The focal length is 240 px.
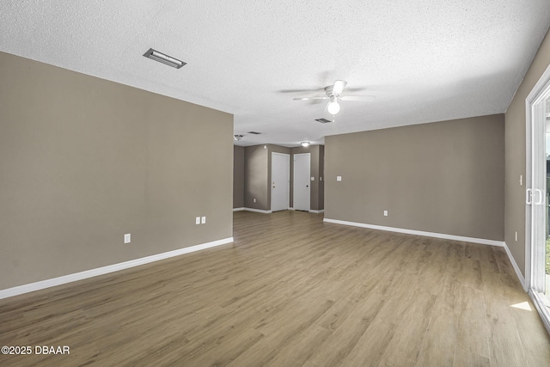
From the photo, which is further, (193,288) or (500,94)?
(500,94)

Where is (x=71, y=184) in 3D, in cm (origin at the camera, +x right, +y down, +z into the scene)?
(-236, 1, 282)

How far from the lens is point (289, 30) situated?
2.02m

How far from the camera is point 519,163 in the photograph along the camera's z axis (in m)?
3.04

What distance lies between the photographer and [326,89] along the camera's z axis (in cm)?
323

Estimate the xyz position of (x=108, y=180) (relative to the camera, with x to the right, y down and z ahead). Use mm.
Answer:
(-2124, -44, 3104)

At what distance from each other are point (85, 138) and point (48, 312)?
187cm

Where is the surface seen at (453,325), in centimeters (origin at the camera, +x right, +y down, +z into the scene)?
(150, 119, 204)

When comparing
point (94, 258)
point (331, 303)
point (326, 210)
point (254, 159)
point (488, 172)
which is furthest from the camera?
point (254, 159)

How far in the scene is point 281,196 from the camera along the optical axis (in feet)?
29.5

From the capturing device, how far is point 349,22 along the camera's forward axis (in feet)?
6.27

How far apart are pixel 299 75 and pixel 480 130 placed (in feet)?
13.1

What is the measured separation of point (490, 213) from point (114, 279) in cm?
615

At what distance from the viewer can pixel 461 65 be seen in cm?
259

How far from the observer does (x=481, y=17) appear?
1828mm

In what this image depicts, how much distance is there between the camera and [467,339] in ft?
6.10

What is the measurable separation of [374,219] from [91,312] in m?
5.53

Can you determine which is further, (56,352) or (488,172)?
(488,172)

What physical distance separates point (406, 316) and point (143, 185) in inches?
137

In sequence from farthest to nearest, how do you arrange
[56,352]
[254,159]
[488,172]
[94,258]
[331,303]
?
[254,159]
[488,172]
[94,258]
[331,303]
[56,352]

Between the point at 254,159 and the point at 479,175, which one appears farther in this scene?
the point at 254,159

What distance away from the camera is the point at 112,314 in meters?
2.18

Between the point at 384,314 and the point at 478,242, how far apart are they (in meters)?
3.74
